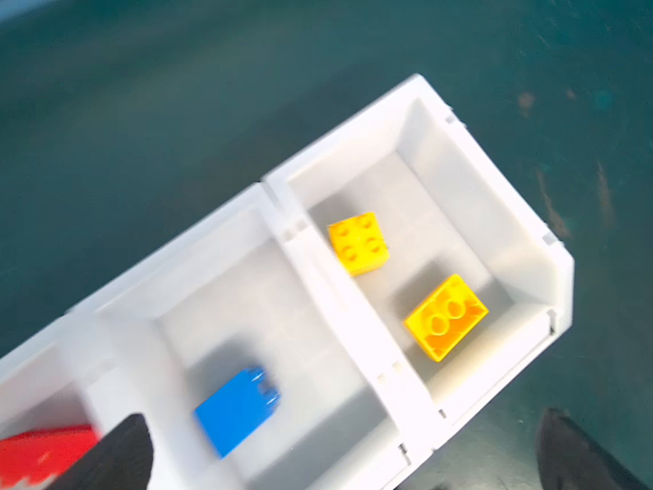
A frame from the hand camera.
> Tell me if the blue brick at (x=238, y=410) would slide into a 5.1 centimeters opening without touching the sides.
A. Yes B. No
A.
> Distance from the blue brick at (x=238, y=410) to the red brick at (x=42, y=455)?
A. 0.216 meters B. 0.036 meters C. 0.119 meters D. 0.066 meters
C.
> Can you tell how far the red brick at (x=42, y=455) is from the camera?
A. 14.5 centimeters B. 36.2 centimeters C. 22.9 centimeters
C.
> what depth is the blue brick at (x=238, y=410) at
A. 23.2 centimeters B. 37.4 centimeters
A.
